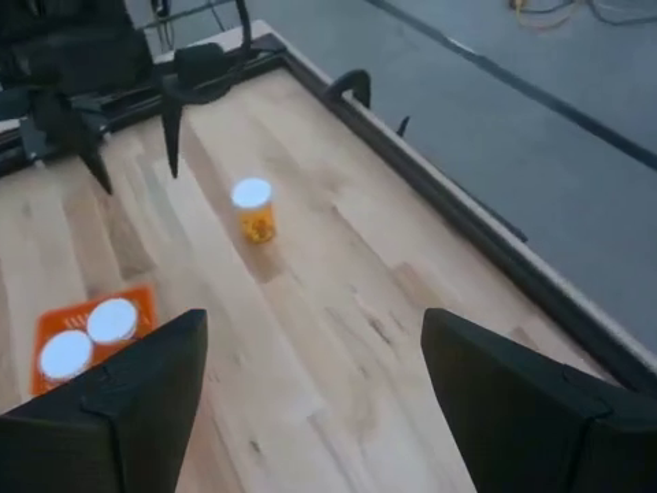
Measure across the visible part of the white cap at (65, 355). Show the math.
Real span ~ 4.6 cm
Edges: (40, 355), (91, 355)
Span in the image = 91 - 40 = 51 px
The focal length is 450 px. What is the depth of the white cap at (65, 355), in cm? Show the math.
Distance from the camera = focal length * real span / span in the image = 450 * 4.6 / 51 = 40.6 cm
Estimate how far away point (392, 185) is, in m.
0.553
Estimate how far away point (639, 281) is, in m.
1.387
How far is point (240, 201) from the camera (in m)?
0.473
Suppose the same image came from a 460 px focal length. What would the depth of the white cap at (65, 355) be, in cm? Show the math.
Distance from the camera = focal length * real span / span in the image = 460 * 4.6 / 51 = 41.5 cm
